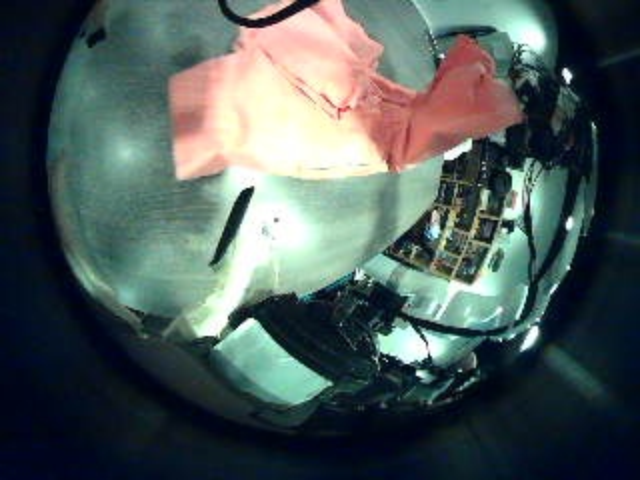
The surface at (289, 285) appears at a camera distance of 21 cm.
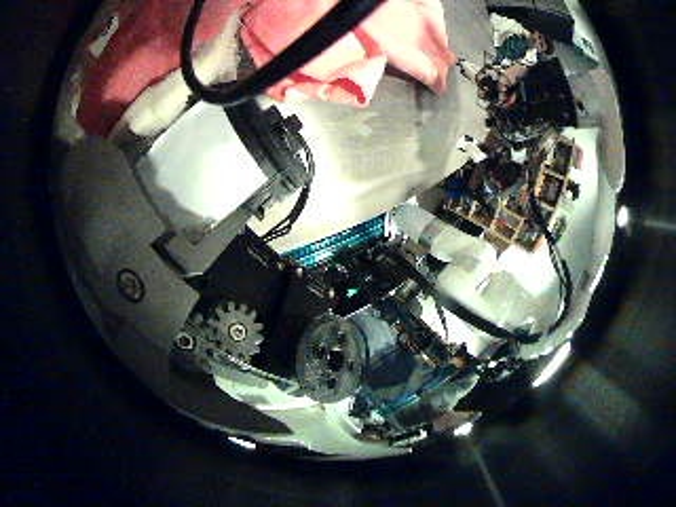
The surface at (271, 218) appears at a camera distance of 23 cm.
